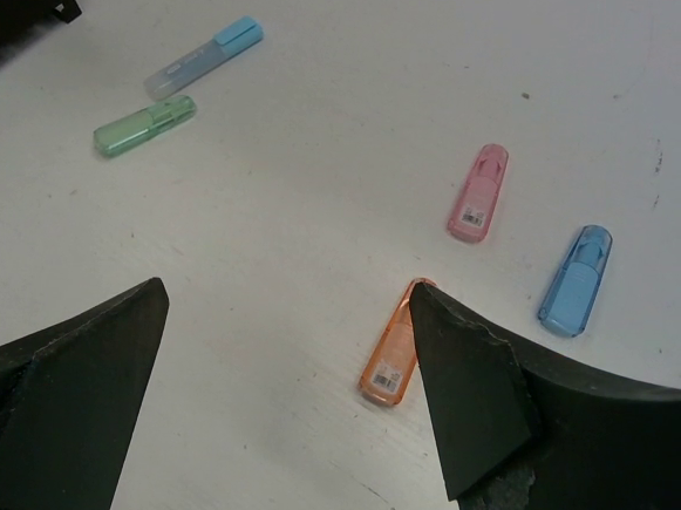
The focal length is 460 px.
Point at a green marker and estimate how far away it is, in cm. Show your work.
Location: (140, 127)
Edges: (97, 147), (191, 100)
Size in pixels = √((191 − 97)² + (147 − 100)²) = 105 px
Physical size ≈ 8.5 cm
Depth = focal length × physical size ÷ size in pixels = 460 × 8.5 ÷ 105 = 37.2 cm
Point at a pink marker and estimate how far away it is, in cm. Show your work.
Location: (468, 223)
Edges: (464, 186), (495, 199)
Size in pixels = √((495 − 464)² + (199 − 186)²) = 34 px
Physical size ≈ 2.3 cm
Depth = focal length × physical size ÷ size in pixels = 460 × 2.3 ÷ 34 = 31.1 cm
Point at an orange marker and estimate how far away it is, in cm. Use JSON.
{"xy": [385, 379], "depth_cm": 27.1}
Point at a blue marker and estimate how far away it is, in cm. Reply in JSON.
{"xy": [570, 299], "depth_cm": 28.9}
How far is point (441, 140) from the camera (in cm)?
36.5
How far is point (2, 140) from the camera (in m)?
0.39
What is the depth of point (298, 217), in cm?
33.9
